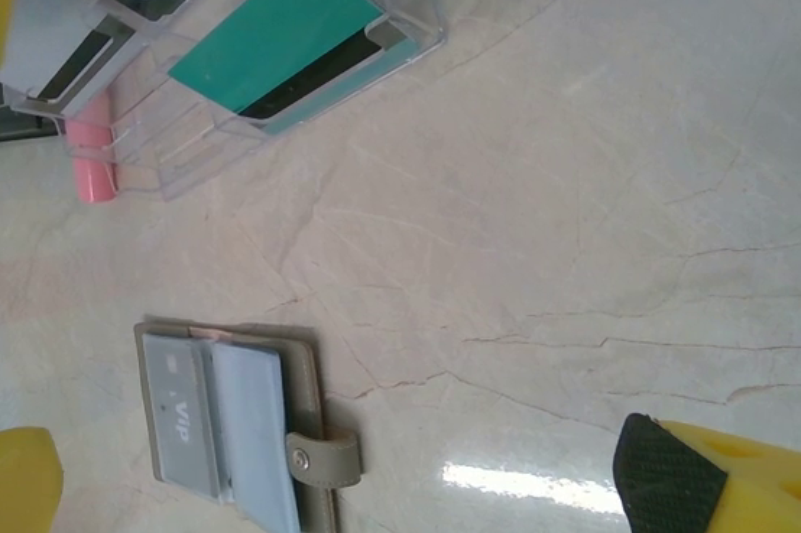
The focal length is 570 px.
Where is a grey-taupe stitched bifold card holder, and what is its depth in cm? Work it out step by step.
Pixel: (240, 436)
Edges: (239, 510), (253, 326)
Size in the image = √((253 − 239)² + (510 − 326)²) = 185 px
Real size ≈ 10.3 cm
Distance = focal length × real size / size in the image = 570 × 10.3 / 185 = 31.7 cm
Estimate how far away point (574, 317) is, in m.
0.182
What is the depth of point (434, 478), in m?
0.228
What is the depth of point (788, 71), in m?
0.139
